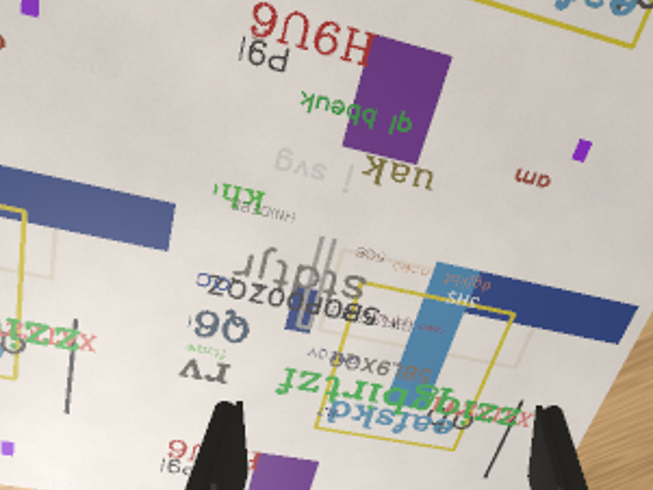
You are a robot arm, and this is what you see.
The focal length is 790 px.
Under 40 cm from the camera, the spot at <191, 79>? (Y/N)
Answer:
Y.
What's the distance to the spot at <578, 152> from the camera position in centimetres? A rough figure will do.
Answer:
23 cm.
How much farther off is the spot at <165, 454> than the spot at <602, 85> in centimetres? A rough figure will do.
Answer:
6 cm.
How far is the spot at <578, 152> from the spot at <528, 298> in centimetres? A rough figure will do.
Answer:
5 cm.
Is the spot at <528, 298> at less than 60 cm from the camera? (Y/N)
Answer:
Y.
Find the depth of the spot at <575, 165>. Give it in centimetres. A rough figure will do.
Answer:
23 cm.
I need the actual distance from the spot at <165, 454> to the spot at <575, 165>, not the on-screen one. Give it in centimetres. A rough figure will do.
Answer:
17 cm.
